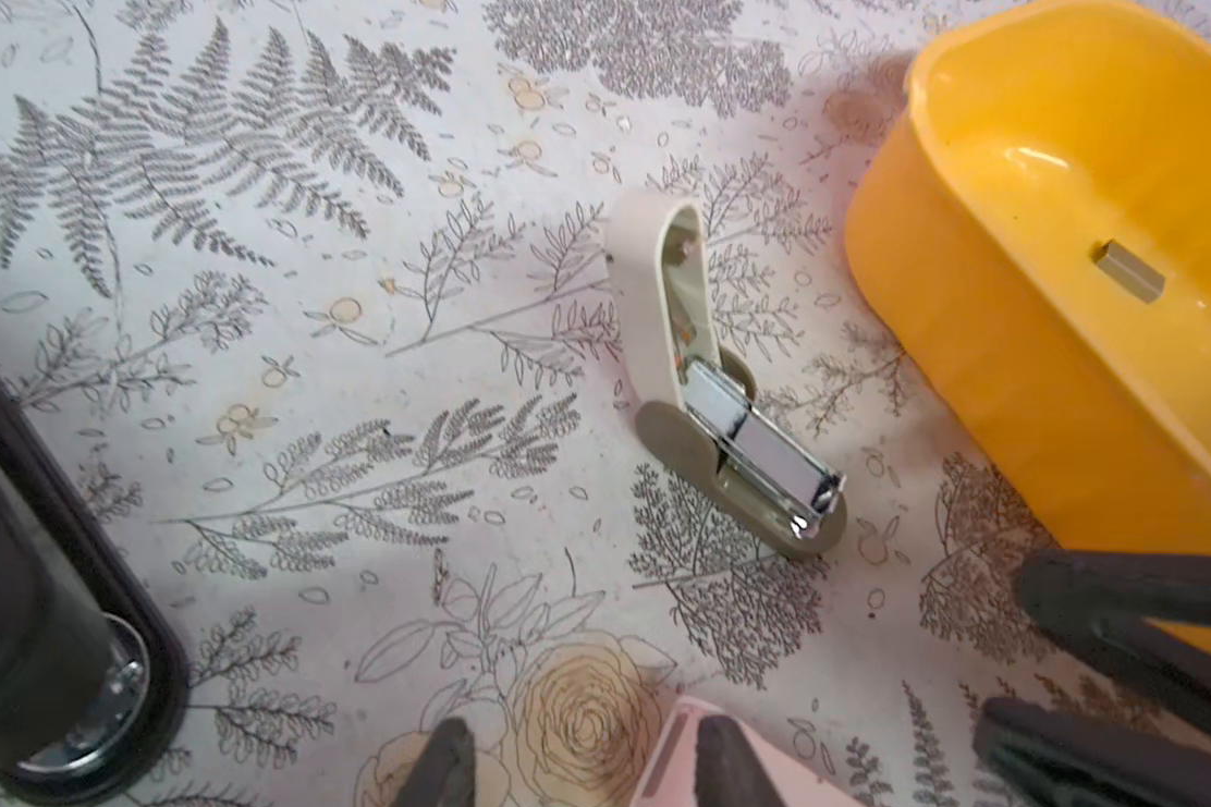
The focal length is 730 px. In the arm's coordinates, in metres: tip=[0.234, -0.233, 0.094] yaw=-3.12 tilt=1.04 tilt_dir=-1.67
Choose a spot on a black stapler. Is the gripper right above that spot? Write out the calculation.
Black stapler: pixel (0, 643)
Going straight down, the gripper lands at: (502, 792)
Error right in the image ≈ -0.085 m
Error up in the image ≈ 0.016 m
Image right, in the arm's axes = (cos(yaw), sin(yaw)) = (cos(-3.12), sin(-3.12)) = (-1.000, -0.022)
Image up, in the arm's axes = (-sin(yaw), cos(yaw)) = (0.022, -1.000)
Move = error right × image right + error up × image up = -0.085 × (-1.000, -0.022) + 0.016 × (0.022, -1.000) = (0.085, -0.014) m
New position = tip + move = (0.234, -0.233) + (0.085, -0.014) = (0.319, -0.247) m
Distance to move = √(0.085² + (-0.014)²) = 0.086 m
Lined up (within 0.02 m)? 0.086 ≥ 0.02, so no
